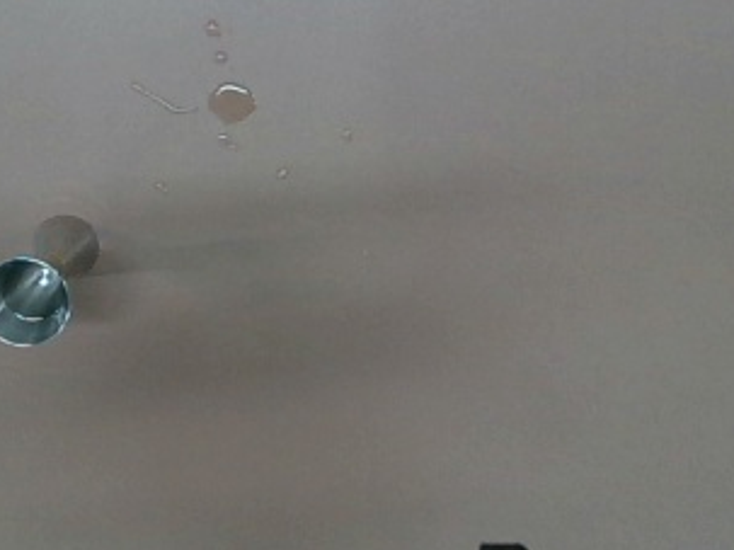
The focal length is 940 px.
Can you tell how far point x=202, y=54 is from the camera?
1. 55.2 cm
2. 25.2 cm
1
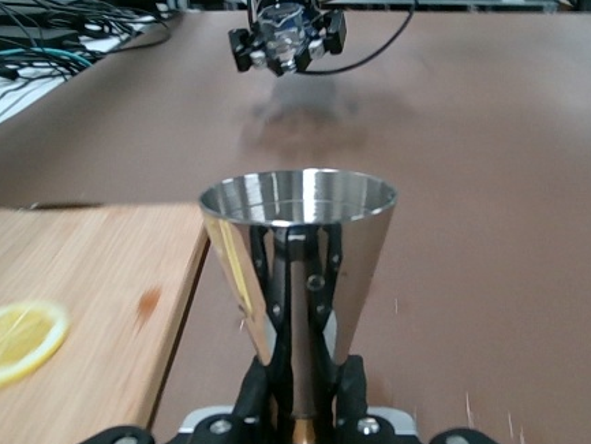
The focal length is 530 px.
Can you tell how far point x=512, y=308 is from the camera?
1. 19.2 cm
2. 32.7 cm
2
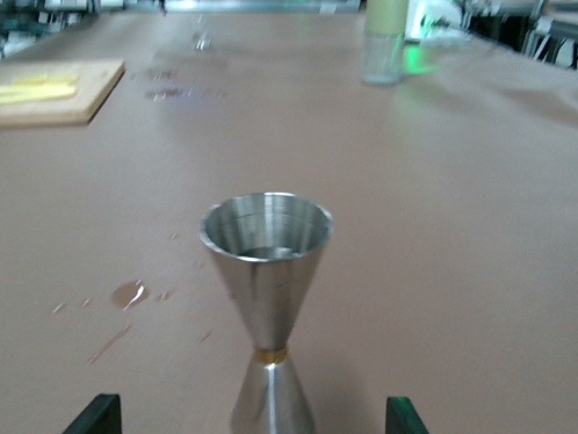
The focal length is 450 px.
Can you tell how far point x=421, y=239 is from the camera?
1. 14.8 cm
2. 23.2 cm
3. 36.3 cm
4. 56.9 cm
3
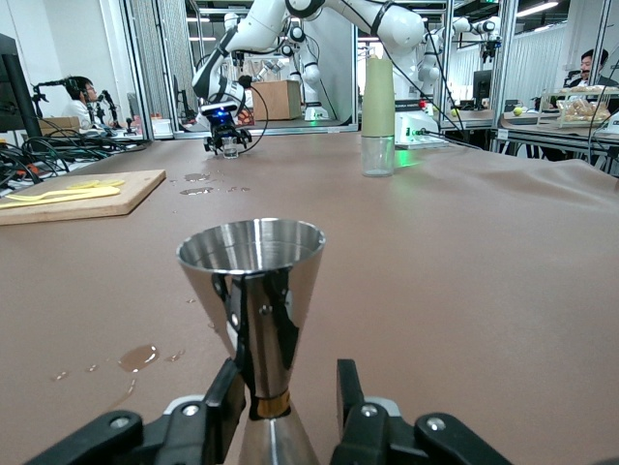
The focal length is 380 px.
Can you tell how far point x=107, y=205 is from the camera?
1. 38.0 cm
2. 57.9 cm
2
